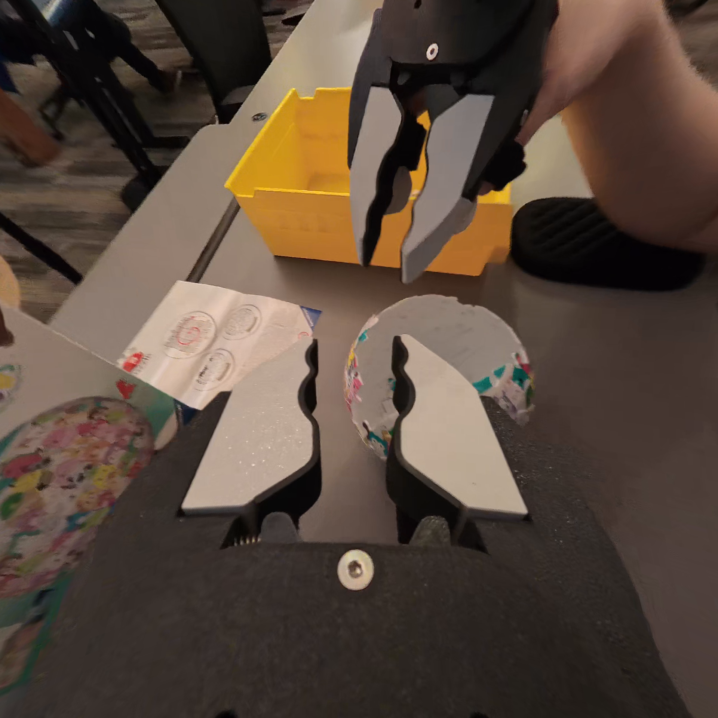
In this photo, of point [117, 219] and the yellow bin at pixel [306, 171], the more distant one is point [117, 219].
In this photo, of point [238, 143] and point [573, 258], the more distant one is point [238, 143].
In this photo, of point [39, 147] and point [673, 37], the more distant one is point [39, 147].
In this photo, of point [200, 382] and point [401, 175], the more distant one is point [200, 382].
